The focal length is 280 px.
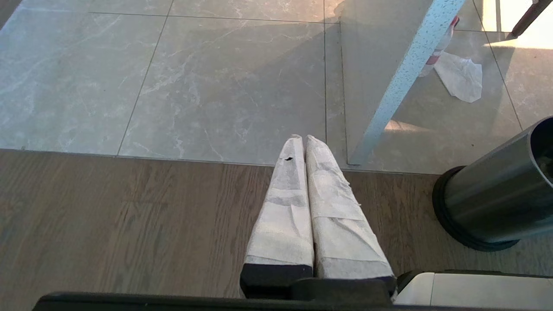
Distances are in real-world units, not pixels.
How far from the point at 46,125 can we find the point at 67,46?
34.5 centimetres

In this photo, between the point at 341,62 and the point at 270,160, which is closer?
the point at 270,160

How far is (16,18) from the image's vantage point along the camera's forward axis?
1069 millimetres

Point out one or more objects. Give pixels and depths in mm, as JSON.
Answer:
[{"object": "steel bin", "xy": [497, 199], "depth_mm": 559}]

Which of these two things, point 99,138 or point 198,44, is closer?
point 99,138

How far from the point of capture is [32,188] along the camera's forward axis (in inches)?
30.20

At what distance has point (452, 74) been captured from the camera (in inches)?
37.76

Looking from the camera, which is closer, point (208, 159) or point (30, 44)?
point (208, 159)

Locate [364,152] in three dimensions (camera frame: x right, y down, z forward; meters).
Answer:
(0.232, -0.018, 0.730)

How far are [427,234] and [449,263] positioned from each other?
0.08 metres

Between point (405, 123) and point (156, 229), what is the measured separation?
0.78m

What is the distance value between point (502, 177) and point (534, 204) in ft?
0.21

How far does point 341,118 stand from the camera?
88.0cm

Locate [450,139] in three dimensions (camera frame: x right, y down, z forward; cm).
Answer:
(53.1, -6.1, 84.7)

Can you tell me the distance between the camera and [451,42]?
1.03m

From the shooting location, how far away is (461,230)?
69.4 cm

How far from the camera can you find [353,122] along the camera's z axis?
0.77m

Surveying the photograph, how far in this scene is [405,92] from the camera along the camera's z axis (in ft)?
1.70
